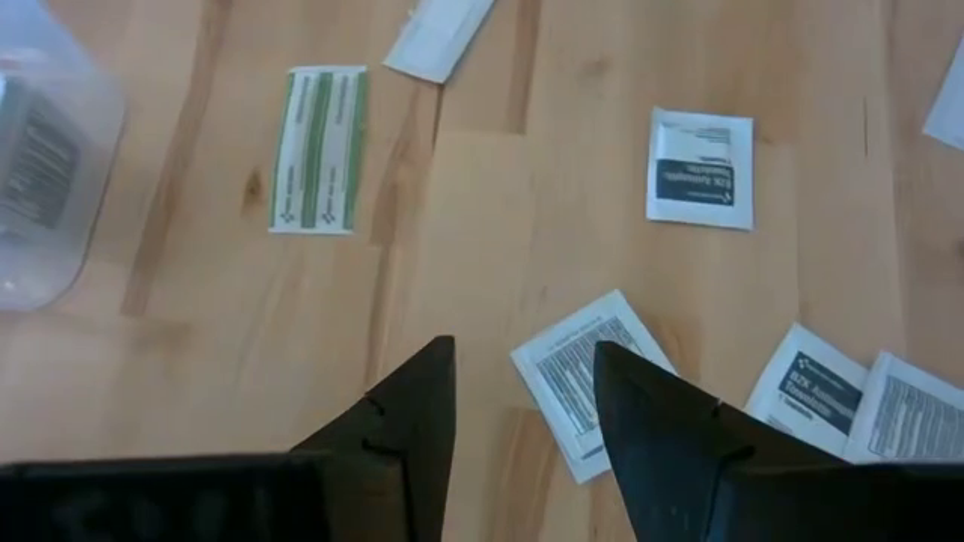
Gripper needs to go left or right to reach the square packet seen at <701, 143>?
Right.
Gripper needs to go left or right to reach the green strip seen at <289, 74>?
Left.
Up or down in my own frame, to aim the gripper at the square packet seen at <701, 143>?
Up.
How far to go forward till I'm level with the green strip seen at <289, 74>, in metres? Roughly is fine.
0.17 m.
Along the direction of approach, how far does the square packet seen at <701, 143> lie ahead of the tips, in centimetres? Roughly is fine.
15 cm.
